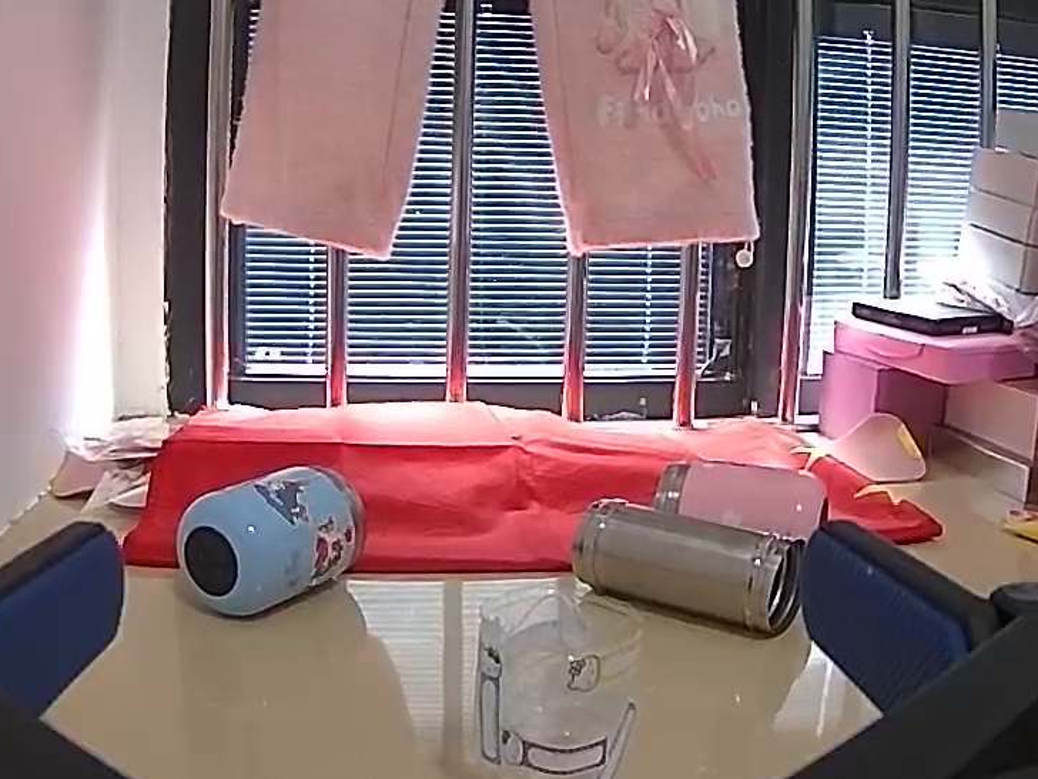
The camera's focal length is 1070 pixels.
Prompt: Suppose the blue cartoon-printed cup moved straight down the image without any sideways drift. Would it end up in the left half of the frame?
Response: yes

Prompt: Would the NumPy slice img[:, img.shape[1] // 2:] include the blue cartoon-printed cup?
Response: no

